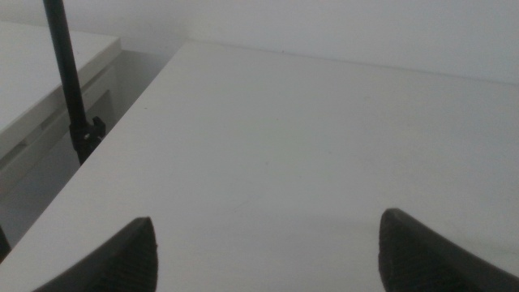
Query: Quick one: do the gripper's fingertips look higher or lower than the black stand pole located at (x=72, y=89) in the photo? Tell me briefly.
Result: The gripper's fingertips are lower in the photo.
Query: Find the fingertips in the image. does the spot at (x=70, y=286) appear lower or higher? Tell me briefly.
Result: In the image, the spot at (x=70, y=286) appears lower than the fingertips.
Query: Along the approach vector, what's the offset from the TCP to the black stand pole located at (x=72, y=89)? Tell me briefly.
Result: 31.9 cm ahead.
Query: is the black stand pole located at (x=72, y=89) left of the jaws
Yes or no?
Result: yes
